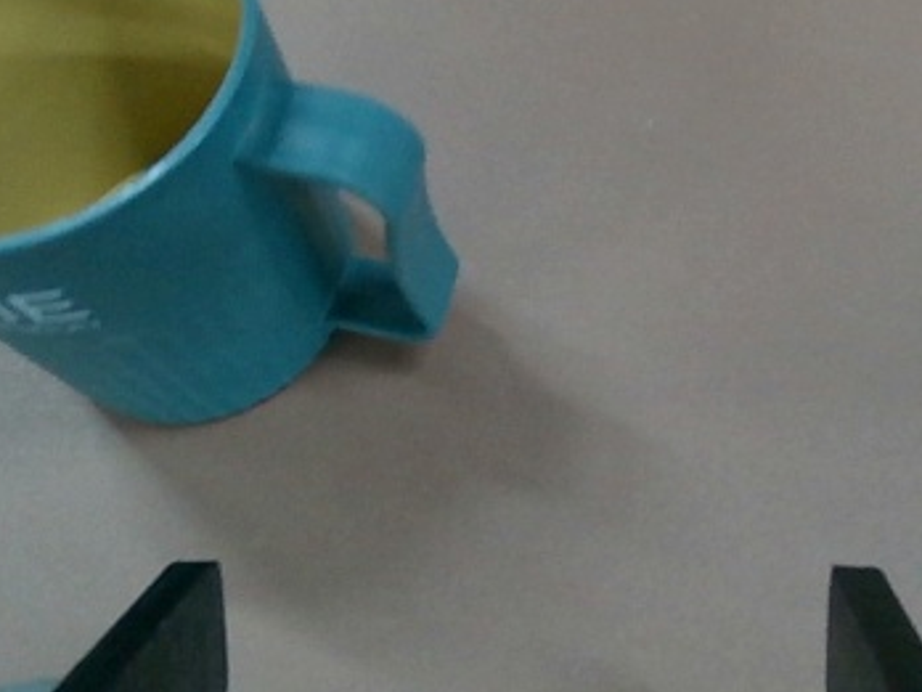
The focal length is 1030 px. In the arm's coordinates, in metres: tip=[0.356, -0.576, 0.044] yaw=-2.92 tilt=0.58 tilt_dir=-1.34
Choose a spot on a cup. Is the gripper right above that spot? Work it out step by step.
Cup: pixel (27, 94)
Going straight down, the gripper lands at: (545, 663)
Offset right in the image ~ -0.110 m
Offset up in the image ~ 0.110 m
Image right, in the arm's axes = (cos(yaw), sin(yaw)) = (cos(-2.92), sin(-2.92)) = (-0.976, -0.220)
Image up, in the arm's axes = (-sin(yaw), cos(yaw)) = (0.220, -0.976)
Move = offset right * image right + offset up * image up = -0.110 * (-0.976, -0.220) + 0.110 * (0.220, -0.976) = (0.132, -0.083) m
Goal = tip + move = (0.356, -0.576) + (0.132, -0.083) = (0.488, -0.659) m
Distance to move = sqrt(0.132**2 + (-0.083)**2) = 0.156 m
Lined up (within 0.02 m)? 0.156 >= 0.02, so no
